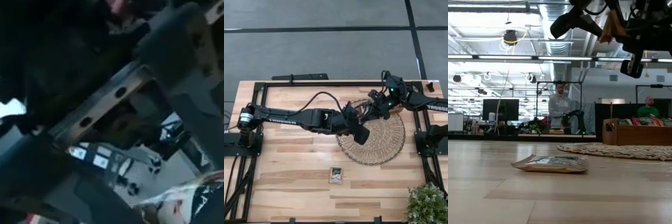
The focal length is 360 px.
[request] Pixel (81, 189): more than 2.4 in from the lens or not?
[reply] yes
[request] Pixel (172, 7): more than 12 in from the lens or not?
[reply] no
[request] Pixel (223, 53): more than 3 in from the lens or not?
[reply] yes
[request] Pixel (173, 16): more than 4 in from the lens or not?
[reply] yes
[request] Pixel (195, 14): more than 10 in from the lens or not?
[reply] no
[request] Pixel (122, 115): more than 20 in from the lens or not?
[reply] no
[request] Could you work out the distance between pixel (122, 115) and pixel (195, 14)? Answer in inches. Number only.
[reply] 2.5
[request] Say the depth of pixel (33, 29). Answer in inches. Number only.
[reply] 6.1
